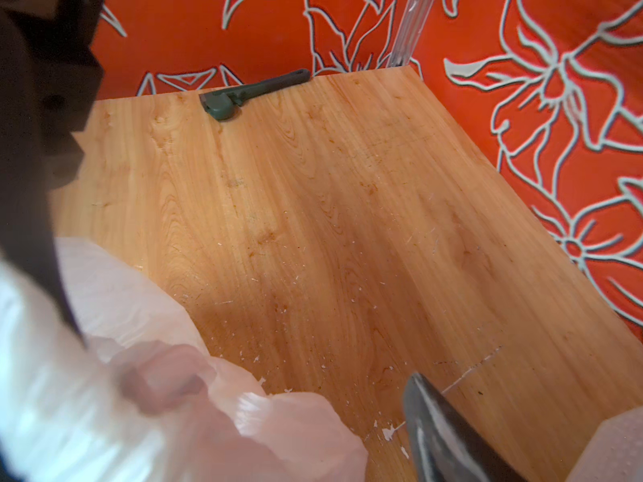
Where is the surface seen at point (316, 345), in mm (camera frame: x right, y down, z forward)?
(-7, 110, 309)

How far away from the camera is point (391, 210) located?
42.0cm

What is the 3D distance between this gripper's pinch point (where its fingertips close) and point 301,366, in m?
0.215

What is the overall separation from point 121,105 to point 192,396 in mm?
537

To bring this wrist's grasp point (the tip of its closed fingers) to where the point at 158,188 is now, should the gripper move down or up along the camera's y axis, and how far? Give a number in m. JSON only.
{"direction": "up", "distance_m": 0.120}

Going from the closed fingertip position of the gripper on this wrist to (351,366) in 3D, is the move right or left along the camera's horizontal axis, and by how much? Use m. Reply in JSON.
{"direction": "right", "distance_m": 0.037}

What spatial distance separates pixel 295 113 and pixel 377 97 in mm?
181

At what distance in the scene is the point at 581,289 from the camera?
0.403 meters

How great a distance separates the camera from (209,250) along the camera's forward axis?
0.343 metres

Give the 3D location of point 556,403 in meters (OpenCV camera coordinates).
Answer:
(0.263, 0.170, 0.322)

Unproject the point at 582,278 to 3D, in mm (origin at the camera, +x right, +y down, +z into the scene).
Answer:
(377, 51, 413)

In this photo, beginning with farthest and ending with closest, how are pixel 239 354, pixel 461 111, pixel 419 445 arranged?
pixel 461 111 > pixel 239 354 > pixel 419 445

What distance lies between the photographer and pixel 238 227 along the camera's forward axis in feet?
1.199

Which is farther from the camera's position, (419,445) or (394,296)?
(394,296)

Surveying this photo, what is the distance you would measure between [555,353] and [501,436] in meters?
0.128

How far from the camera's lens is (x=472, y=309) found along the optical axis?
1.186 ft

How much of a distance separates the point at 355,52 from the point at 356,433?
679 millimetres

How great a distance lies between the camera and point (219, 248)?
0.347 m

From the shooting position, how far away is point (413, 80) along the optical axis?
60.7 centimetres

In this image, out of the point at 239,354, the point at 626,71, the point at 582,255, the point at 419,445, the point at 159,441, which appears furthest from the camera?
the point at 582,255

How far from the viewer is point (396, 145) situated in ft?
1.615

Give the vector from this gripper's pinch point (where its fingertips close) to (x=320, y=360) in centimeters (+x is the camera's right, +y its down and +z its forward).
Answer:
(0.3, 7.4, 20.6)

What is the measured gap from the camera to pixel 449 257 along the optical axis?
39.4cm

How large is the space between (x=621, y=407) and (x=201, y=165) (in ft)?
1.984

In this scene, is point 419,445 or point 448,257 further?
point 448,257

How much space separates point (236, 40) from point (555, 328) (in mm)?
673

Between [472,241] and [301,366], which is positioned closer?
[301,366]
